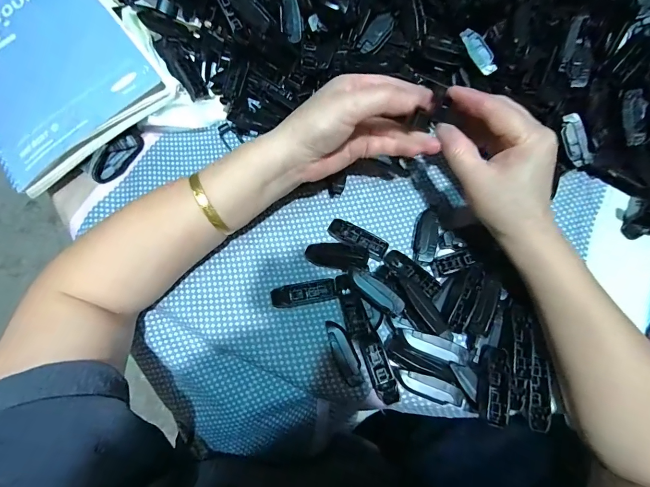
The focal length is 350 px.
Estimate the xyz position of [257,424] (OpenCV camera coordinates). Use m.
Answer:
(-0.069, 0.184, 0.355)

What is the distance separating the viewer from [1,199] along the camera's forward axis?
4.457 ft

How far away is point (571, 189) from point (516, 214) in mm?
152

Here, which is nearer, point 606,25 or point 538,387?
point 538,387

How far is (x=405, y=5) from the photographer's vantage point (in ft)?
1.07

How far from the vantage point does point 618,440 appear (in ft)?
0.82

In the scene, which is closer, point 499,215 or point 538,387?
point 499,215

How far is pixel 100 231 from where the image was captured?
27.0cm

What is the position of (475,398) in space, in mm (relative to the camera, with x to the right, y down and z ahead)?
(116, 120, 270)

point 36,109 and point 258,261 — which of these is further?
point 36,109

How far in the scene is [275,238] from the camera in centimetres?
33.0

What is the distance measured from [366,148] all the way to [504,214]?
116 mm

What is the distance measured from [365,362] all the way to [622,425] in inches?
7.28

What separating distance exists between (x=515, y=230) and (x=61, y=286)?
0.33 m

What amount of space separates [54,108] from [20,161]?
160 millimetres

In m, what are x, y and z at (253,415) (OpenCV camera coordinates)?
(-0.073, 0.175, 0.356)

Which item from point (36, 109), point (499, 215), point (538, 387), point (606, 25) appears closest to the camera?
point (499, 215)

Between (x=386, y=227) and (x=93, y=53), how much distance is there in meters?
0.44

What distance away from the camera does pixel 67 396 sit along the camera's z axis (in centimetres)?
20.9

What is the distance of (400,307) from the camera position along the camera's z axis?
0.910 feet

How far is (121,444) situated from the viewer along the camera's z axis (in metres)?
0.22

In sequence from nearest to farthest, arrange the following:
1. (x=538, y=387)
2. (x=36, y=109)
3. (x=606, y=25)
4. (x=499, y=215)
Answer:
(x=499, y=215) → (x=538, y=387) → (x=606, y=25) → (x=36, y=109)

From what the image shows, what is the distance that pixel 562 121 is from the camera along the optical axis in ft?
1.06
